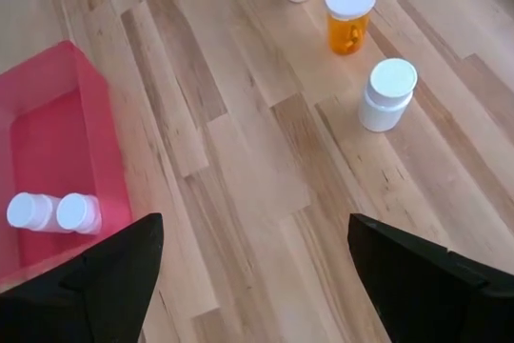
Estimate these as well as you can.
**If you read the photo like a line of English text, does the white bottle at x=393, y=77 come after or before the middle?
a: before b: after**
b

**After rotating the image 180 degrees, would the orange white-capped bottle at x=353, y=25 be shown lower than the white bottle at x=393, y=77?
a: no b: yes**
b

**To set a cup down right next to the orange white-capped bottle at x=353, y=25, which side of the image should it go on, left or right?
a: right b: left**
a

